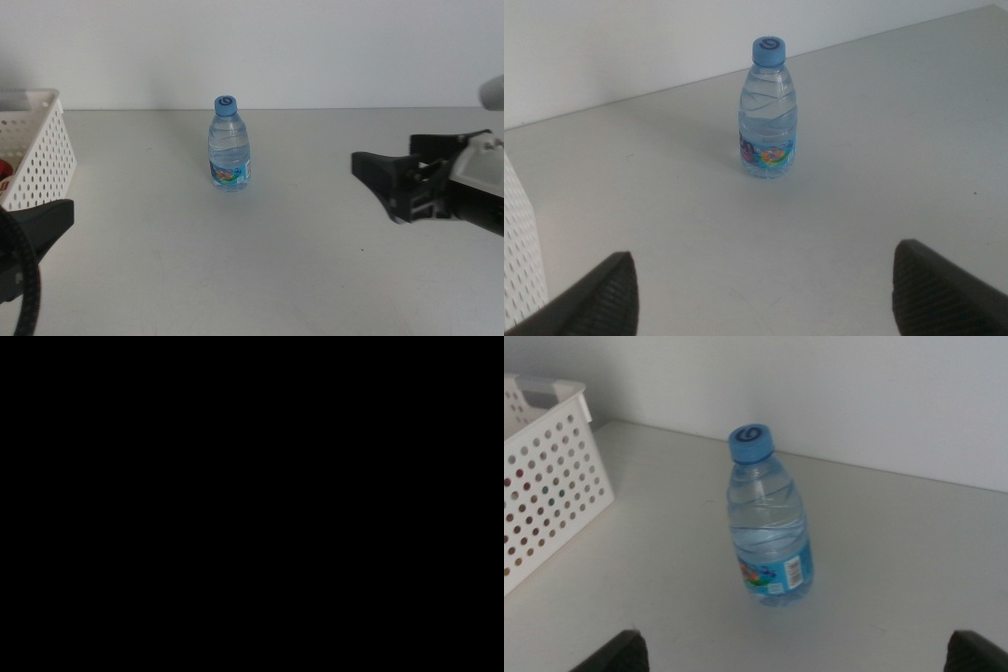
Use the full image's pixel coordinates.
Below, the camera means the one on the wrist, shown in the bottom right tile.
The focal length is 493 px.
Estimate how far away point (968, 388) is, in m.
0.47
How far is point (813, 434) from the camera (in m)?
0.60
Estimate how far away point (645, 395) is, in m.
0.71
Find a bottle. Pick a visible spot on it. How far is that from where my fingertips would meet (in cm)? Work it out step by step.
Where the fingertips would meet: pixel (797, 663), depth: about 11.9 cm
Bottle: pixel (770, 523), depth: about 38.5 cm
Ahead = object depth - fingertip depth = 38.5 - 11.9 = 26.6 cm
Right of the fingertips: about -0.6 cm
Down from the fingertips: about -3.9 cm
Straight-line distance = sqrt(ahead^2 + right^2 + down^2) = sqrt(26.6^2 + (-0.6)^2 + (-3.9)^2) = 26.9 cm
